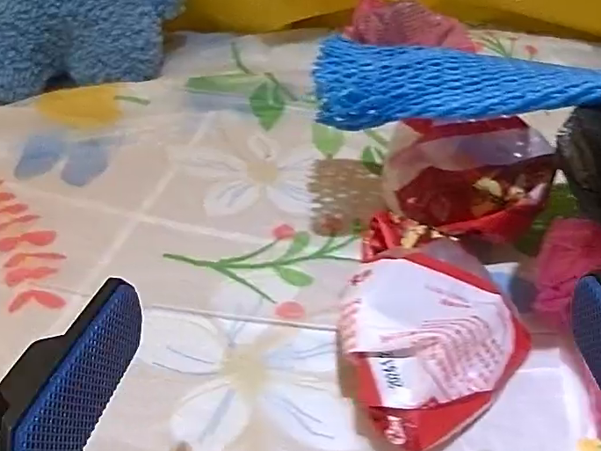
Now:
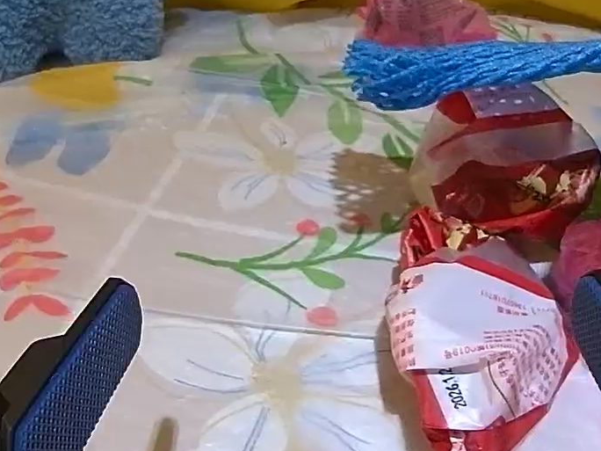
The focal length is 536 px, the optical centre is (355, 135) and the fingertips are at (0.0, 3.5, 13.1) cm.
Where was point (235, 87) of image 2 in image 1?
[225, 104]
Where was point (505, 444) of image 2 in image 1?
[443, 425]
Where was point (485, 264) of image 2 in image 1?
[432, 260]
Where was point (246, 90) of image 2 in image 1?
[235, 107]
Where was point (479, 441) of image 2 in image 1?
[413, 420]
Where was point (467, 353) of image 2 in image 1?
[401, 338]
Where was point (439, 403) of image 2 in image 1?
[376, 383]
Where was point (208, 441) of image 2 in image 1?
[178, 416]
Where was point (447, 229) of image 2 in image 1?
[403, 229]
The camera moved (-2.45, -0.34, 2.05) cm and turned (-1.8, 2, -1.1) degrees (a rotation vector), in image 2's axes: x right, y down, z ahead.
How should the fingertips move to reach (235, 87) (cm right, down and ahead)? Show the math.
In image 1: (225, 104)
Lens distortion: small
Corrected for the turn = (225, 104) rotated by (1.8, -2, 1.1) degrees = (205, 84)
Disparity in x = 205 − 235 = -30 px
Pixels from centre = 205 − 355 = -150 px
Depth = (focal length × move right − pixels from centre × move ahead) ÷ disparity = (536 × (-2.45) − (-150) × 2.05) ÷ (-30) = (-1313.2 − (-307.5)) ÷ (-30) = -1005.7 ÷ (-30) = 33.5 cm
Right of the camera = (x − centre x) × depth ÷ focal length = (235 − 355) × 33.5 ÷ 536 = -7.5 cm
Down from the camera = (y − centre y) × depth ÷ focal length = (87 − 135) × 33.5 ÷ 536 = -3.0 cm
From the fingertips = (right, down, depth) − fingertips = (-7.5, -3.0, 33.5) − (0.0, 3.5, 13.1) = (-7.5, -6.5, 20.4) cm
Between the fingers? no
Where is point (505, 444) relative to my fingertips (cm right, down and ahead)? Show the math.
In image 1: (443, 425)
Lens distortion: too large to triangulate
Estimated depth ≈ 13.8 cm
Right of the camera ≈ 4.5 cm
Down from the camera ≈ 9.3 cm
From the fingertips = (right, down, depth) − fingertips = (4.5, 9.3, 13.8) − (0.0, 3.5, 13.1) = (4.5, 5.8, 0.7) cm
Between the fingers? no
